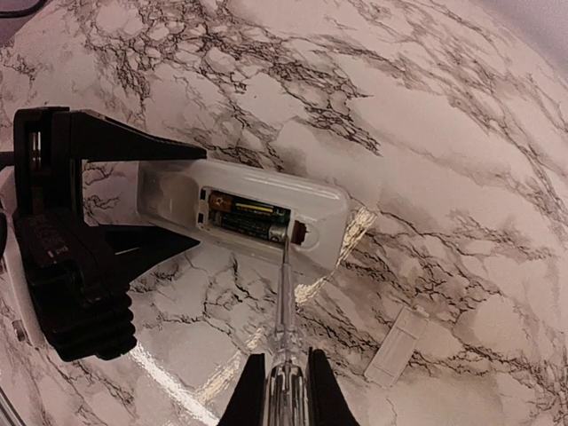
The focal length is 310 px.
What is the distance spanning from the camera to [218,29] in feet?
0.887

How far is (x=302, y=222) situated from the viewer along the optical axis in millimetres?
148

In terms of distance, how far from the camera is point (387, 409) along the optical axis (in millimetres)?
171

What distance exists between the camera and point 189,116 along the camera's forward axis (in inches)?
9.38

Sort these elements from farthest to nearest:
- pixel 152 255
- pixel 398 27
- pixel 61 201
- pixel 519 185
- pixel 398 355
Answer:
pixel 398 27, pixel 519 185, pixel 398 355, pixel 152 255, pixel 61 201

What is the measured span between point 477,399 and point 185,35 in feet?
1.377

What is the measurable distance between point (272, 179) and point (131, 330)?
0.318 ft

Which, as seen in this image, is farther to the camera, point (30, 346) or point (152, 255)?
point (30, 346)

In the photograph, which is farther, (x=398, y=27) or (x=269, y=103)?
(x=398, y=27)

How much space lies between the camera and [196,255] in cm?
20.5

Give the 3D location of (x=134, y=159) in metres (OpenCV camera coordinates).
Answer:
(-0.069, -0.025, 0.136)

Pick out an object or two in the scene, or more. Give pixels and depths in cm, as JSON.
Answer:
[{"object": "remote control", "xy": [324, 209], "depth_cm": 14.4}, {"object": "thin pen-like rod", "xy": [283, 302], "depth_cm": 11.4}, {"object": "marble table", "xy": [444, 133], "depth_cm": 23.2}]

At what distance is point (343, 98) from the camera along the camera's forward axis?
0.242 meters

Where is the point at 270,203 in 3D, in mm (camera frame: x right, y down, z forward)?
(-3, -4, 151)

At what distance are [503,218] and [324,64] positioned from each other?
0.682 feet

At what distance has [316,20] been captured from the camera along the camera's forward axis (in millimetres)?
273

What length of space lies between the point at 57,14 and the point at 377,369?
1.887 feet

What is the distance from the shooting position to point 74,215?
0.088 metres
